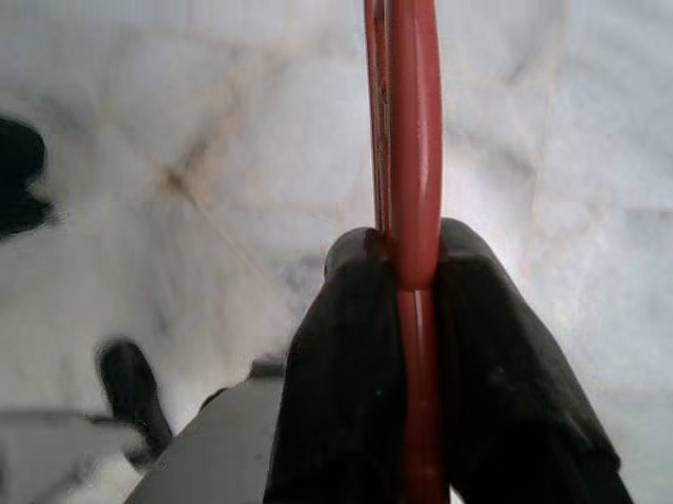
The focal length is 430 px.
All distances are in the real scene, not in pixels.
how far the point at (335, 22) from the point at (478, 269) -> 64.6 cm
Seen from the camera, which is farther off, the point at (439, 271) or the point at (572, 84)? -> the point at (572, 84)
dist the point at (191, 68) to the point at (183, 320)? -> 36.6 cm
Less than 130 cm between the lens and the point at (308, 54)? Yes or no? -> yes
